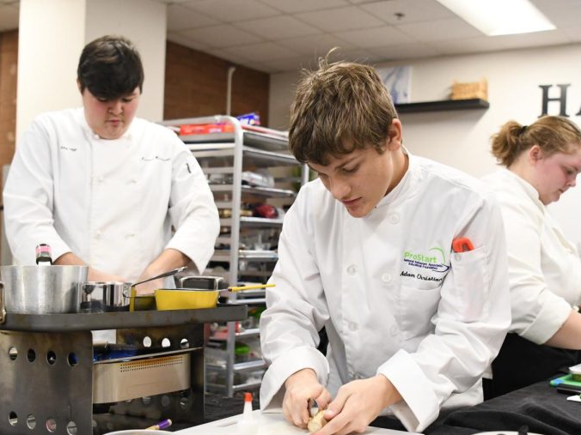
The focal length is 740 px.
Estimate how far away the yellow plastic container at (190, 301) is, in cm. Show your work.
Edge pixels: (155, 299), (218, 299)
True size ≈ 13.2 cm
Apparent size = 218 − 155 = 63 px
Distance = focal length × true size / apparent size = 740 × 13.2 / 63 = 155.0 cm
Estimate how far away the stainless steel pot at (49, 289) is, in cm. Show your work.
Edge pixels: (1, 280), (86, 280)
True size ≈ 15.9 cm
Apparent size = 86 − 1 = 85 px
Distance = focal length × true size / apparent size = 740 × 15.9 / 85 = 138.4 cm
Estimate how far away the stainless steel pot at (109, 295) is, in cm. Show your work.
Edge pixels: (81, 297), (131, 296)
True size ≈ 9.6 cm
Apparent size = √((131 − 81)² + (297 − 296)²) = 50 px
Distance = focal length × true size / apparent size = 740 × 9.6 / 50 = 142.1 cm
